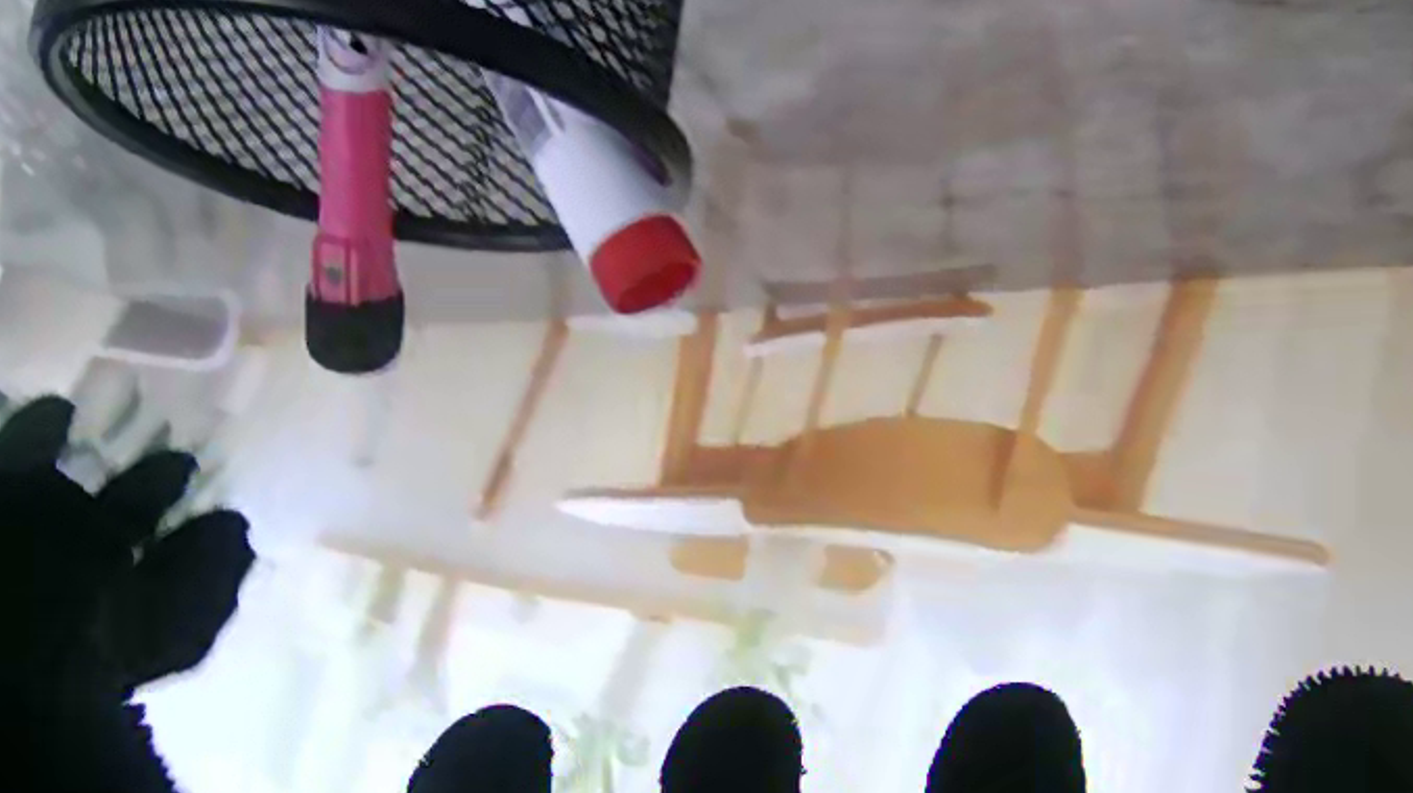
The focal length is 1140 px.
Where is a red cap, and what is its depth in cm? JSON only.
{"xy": [650, 259], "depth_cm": 15.2}
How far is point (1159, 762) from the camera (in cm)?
38.9
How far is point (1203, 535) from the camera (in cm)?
41.3
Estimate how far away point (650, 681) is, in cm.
56.6
